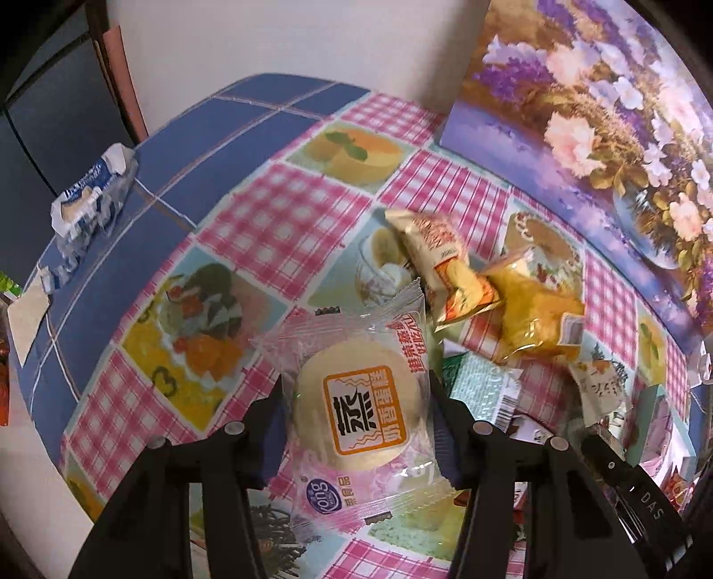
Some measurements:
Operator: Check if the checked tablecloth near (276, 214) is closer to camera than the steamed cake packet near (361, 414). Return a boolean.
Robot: False
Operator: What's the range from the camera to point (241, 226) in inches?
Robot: 8.8 in
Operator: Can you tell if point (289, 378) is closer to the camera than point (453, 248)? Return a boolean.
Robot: True
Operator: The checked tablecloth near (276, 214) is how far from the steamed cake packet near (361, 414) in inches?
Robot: 7.9 in
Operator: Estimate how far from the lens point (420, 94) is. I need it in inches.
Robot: 13.0 in
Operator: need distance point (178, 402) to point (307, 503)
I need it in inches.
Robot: 5.4 in
